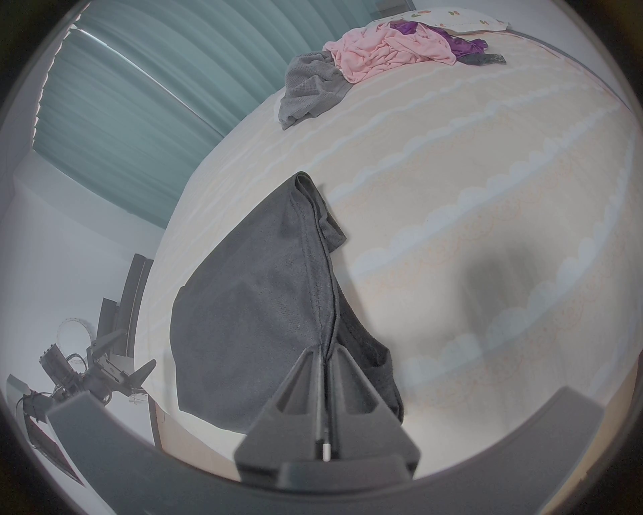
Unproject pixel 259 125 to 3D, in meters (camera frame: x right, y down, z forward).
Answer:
(-0.211, -0.448, 0.480)

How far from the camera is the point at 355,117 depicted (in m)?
0.198

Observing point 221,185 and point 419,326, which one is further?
point 221,185

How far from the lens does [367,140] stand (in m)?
0.166

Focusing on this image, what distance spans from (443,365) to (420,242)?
0.075 metres

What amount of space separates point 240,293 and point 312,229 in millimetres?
89

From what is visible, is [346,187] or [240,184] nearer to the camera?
[346,187]

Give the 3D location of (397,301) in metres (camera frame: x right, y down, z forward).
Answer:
(0.046, 0.027, 0.100)

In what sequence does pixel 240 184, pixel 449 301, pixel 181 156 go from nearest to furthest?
pixel 449 301
pixel 240 184
pixel 181 156

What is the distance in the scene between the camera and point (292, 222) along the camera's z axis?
147 mm

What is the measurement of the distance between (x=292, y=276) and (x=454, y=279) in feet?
0.354

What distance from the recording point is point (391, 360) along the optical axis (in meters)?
0.089

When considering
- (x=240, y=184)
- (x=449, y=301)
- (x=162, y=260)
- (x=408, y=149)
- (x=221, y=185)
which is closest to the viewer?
(x=449, y=301)

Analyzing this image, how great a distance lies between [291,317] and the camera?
11.6cm

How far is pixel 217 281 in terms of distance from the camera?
17.8 centimetres

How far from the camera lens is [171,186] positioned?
4.825ft

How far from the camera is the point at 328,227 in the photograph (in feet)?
0.434

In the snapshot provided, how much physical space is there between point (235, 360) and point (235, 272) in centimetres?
8.4

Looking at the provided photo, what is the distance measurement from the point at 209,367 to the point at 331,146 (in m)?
0.288

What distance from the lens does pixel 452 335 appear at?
7.6 cm

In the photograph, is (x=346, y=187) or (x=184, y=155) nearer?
(x=346, y=187)

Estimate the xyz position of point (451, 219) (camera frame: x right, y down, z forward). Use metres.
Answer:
(0.086, -0.026, 0.097)

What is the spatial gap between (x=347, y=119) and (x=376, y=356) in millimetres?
278
